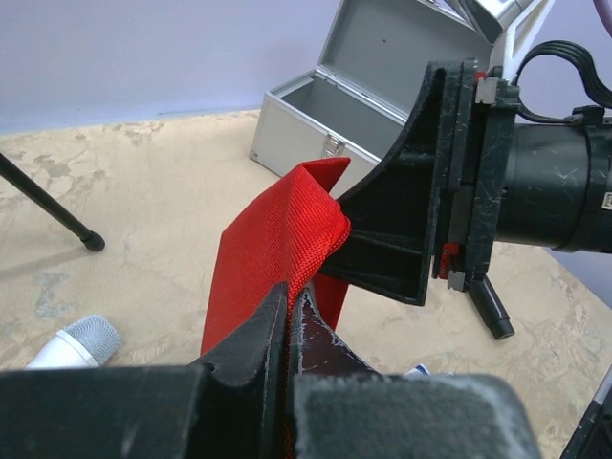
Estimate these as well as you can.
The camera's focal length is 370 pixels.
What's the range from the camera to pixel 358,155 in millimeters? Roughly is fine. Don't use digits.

five hundred thirteen millimetres

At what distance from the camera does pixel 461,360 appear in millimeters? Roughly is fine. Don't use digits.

four hundred seventy-six millimetres

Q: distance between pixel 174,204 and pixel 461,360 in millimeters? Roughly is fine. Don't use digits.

four hundred twenty-seven millimetres

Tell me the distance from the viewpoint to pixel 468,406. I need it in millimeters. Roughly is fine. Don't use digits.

thirty-two millimetres

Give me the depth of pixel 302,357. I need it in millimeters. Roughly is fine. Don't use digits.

eighty millimetres

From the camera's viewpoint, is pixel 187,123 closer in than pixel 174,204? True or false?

false

